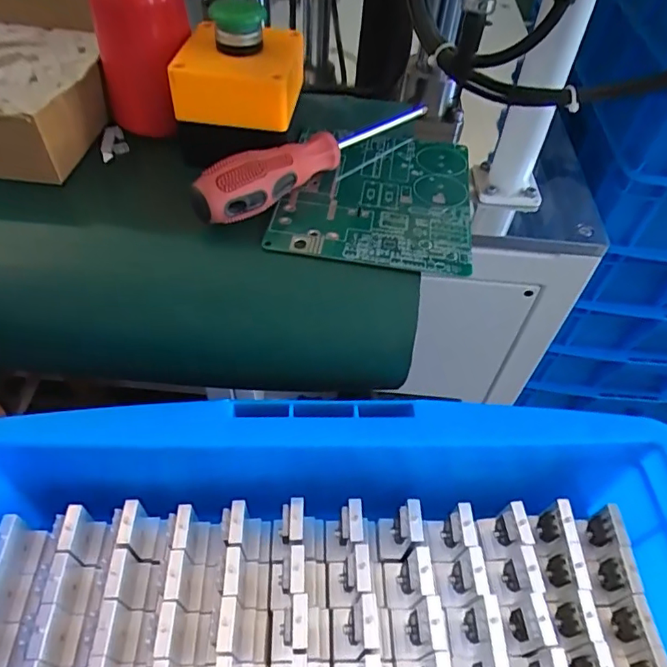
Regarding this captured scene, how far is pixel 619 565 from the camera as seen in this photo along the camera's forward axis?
0.979 ft

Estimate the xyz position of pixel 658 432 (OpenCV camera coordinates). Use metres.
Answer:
(0.189, 0.058, 0.303)

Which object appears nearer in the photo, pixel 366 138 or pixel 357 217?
pixel 357 217

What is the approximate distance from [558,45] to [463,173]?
15.2 centimetres

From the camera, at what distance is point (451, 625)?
0.304 m

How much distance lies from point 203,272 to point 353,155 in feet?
0.465

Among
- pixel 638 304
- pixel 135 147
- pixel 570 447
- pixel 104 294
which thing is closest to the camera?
pixel 570 447

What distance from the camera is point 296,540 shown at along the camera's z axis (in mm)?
294

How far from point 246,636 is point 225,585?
39 mm

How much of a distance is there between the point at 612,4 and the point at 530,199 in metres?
0.382

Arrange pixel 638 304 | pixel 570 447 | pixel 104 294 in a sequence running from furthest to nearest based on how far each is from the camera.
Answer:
1. pixel 638 304
2. pixel 104 294
3. pixel 570 447

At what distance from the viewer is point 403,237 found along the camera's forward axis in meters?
0.316

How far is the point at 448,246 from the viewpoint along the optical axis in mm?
315

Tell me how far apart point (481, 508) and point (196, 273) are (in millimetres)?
231

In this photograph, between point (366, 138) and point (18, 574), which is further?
point (366, 138)

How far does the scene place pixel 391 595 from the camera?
1.014 feet

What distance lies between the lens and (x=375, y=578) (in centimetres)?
31.6

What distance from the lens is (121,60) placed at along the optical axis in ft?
1.501

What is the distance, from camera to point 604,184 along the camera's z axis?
0.690 m

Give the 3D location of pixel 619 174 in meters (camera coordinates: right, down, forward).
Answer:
(0.352, -0.196, 0.643)

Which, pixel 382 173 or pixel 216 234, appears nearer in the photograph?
pixel 216 234

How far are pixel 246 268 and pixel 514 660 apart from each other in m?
0.272

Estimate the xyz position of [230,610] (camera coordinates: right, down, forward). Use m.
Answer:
(-0.054, 0.144, 0.272)
